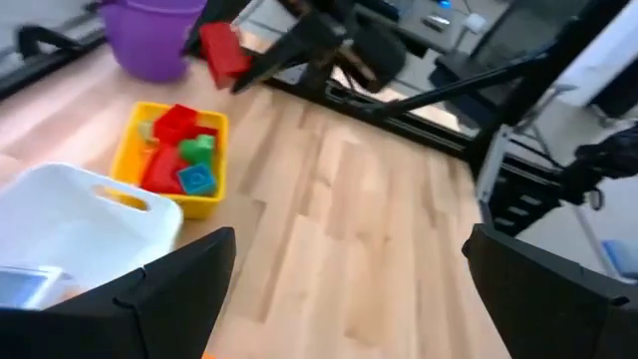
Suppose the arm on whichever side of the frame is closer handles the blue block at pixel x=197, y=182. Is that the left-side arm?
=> yes
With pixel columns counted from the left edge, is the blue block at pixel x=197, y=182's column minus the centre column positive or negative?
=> negative
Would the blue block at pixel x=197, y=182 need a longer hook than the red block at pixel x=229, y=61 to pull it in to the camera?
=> yes
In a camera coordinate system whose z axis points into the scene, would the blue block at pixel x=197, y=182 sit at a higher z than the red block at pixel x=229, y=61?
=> yes
